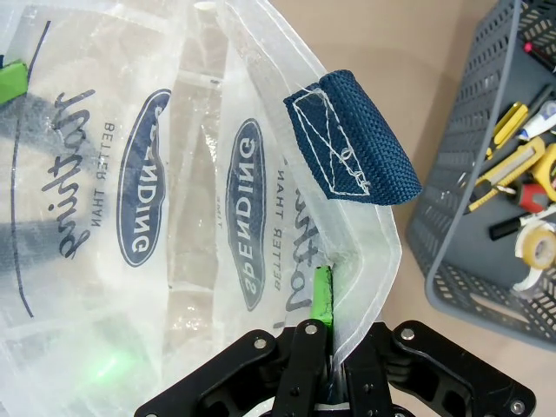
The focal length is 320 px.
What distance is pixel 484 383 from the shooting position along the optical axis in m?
0.065

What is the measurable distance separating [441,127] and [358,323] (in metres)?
0.260

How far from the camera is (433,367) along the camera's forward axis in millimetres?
80

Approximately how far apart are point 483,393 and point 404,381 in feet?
0.113

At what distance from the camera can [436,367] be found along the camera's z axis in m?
0.079

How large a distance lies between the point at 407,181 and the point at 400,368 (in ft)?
0.208

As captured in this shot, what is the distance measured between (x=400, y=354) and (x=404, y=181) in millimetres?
57

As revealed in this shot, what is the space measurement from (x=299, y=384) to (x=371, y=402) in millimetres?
21

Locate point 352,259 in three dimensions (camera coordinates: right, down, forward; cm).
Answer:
(3.4, 1.8, 13.2)

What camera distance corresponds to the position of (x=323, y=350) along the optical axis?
0.092 meters

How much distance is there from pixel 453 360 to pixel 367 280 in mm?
47

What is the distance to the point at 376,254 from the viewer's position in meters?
0.120

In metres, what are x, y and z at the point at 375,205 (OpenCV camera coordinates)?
(0.037, -0.005, 0.112)

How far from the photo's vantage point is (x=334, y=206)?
0.130 metres

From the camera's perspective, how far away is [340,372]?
0.089 meters

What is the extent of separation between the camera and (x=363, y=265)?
0.123 meters

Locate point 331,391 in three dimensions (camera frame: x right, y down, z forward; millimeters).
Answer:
(18, 54, 87)

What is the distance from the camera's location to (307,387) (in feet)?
0.252
